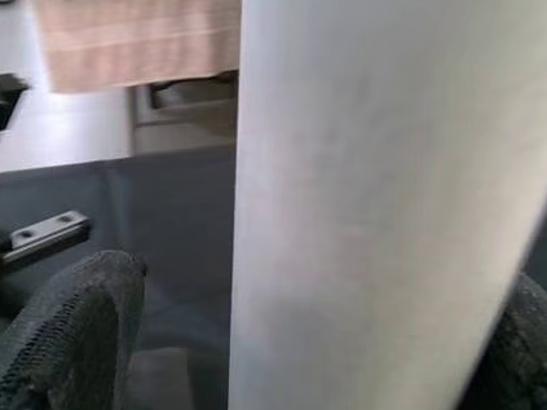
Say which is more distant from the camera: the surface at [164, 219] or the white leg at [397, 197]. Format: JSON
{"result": "surface at [164, 219]"}

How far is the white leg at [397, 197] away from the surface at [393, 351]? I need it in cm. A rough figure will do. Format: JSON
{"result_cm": 2}

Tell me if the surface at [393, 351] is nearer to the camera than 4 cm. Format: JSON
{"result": false}

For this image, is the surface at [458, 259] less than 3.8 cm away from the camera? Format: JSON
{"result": false}

